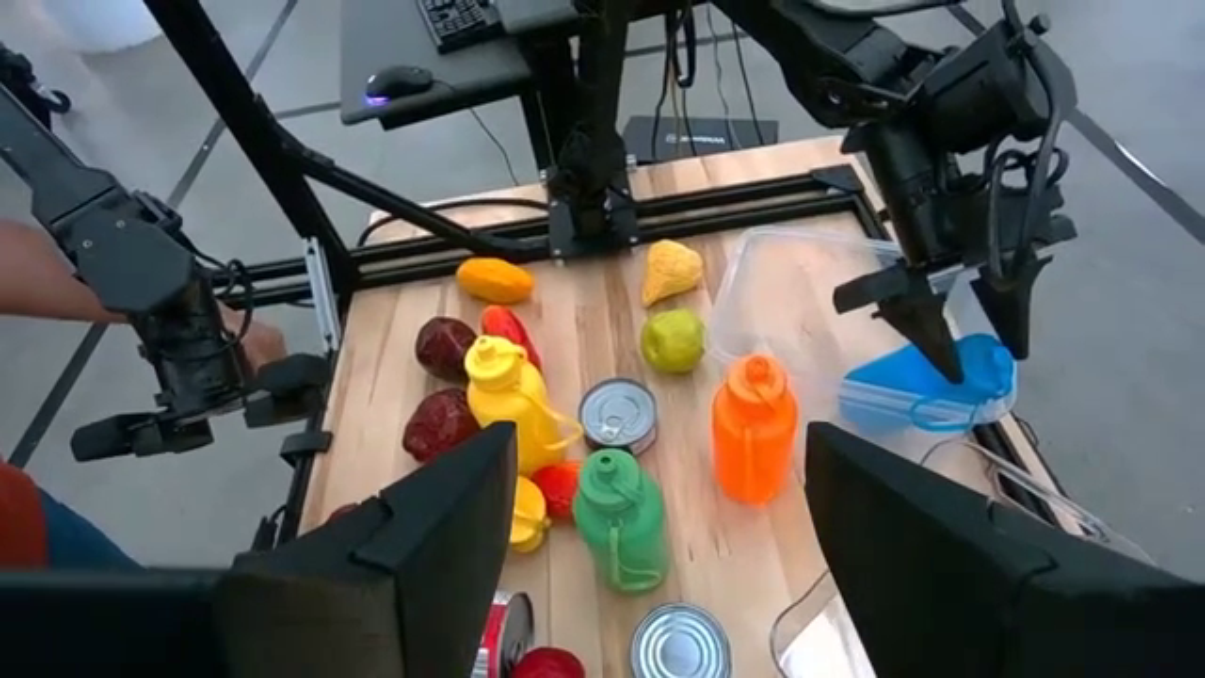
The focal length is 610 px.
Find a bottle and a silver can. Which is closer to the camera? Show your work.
Bottle: pixel (616, 501), depth ≈ 44.2 cm
Silver can: pixel (680, 641), depth ≈ 51.1 cm
Compare the depths: 44.2 < 51.1
Answer: bottle
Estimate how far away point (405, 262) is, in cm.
89.3
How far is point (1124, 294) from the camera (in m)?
1.717
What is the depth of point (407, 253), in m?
0.905
